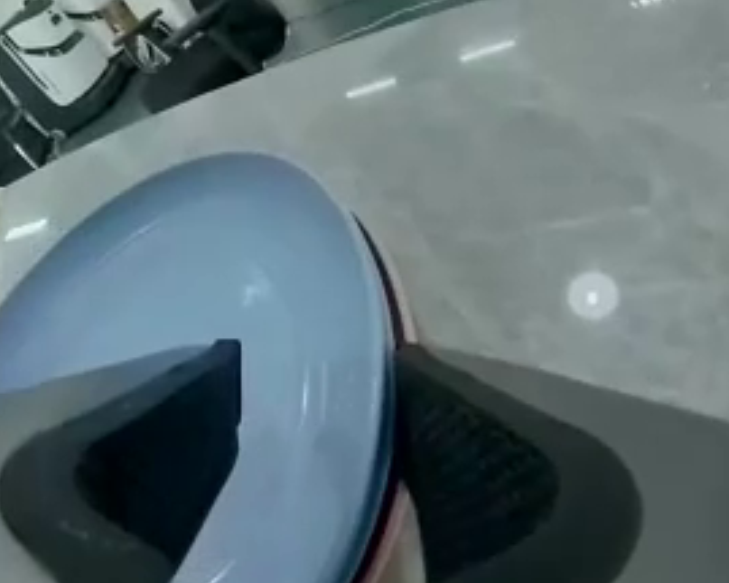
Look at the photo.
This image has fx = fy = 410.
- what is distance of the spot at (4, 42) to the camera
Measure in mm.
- 1925 mm
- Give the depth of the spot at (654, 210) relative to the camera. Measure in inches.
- 6 in
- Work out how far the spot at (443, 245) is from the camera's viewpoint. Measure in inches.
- 7 in
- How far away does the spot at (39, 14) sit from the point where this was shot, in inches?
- 78 in
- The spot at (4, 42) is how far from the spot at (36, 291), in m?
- 3.51 m
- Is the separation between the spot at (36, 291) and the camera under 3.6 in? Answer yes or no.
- No
